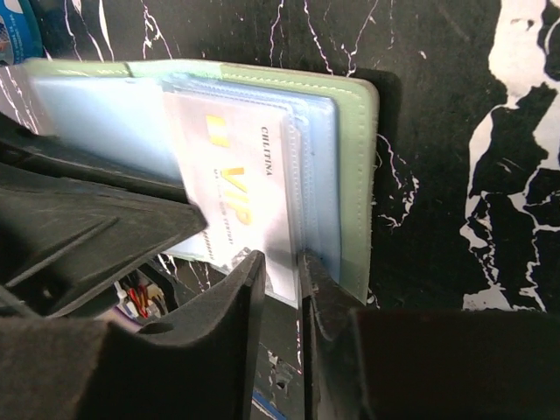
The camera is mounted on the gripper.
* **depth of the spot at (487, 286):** 11 centimeters
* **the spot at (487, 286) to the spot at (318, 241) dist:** 6 centimeters
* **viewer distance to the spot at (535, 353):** 3 centimeters
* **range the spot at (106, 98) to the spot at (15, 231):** 6 centimeters
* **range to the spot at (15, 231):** 15 centimeters
